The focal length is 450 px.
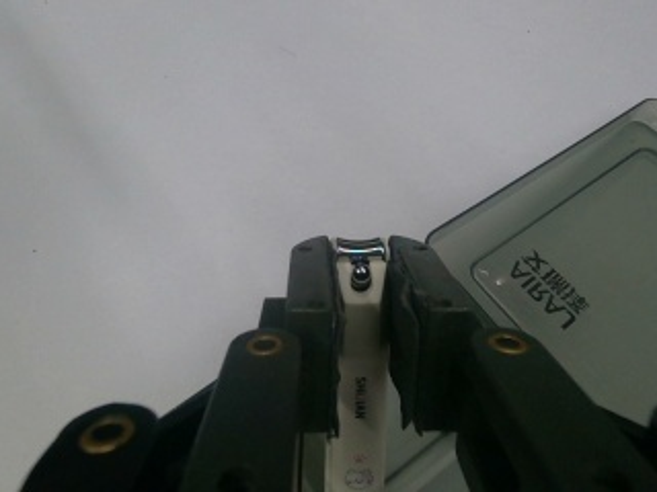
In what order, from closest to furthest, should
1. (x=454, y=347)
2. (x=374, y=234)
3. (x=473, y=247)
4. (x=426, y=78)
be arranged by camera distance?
(x=454, y=347) < (x=473, y=247) < (x=374, y=234) < (x=426, y=78)

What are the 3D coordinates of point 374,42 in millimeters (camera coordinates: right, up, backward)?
(23, 103, -224)

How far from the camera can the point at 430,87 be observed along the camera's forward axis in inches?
8.27

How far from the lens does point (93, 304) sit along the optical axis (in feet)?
0.561

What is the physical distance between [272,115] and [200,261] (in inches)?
3.03

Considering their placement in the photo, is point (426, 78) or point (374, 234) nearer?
point (374, 234)

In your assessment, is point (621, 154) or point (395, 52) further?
point (395, 52)

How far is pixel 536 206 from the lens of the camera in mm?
169

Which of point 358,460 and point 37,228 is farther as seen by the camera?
point 37,228

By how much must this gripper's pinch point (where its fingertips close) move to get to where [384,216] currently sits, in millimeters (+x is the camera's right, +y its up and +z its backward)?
(16, 19, -70)

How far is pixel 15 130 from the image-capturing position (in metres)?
0.208

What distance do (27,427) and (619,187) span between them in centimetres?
23.9

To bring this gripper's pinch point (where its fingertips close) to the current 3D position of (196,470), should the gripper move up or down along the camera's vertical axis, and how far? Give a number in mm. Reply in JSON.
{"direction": "down", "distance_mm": 18}

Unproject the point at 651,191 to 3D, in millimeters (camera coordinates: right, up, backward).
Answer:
(129, 22, -179)

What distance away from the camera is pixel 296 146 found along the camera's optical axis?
0.652 ft

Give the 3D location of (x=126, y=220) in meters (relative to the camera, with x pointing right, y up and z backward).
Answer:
(-0.085, 0.011, -0.186)

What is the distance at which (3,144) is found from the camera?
8.08 inches

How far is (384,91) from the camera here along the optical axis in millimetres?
210

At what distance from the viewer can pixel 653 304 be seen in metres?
0.163

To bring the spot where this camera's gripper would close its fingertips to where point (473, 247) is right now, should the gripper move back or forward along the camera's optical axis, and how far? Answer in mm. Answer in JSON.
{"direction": "forward", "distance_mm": 42}

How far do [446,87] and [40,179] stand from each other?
190mm

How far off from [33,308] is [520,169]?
205 millimetres

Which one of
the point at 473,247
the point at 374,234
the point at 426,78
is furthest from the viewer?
the point at 426,78

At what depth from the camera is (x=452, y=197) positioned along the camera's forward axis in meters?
0.186

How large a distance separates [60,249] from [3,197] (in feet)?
0.136

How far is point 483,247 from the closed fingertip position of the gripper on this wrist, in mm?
63
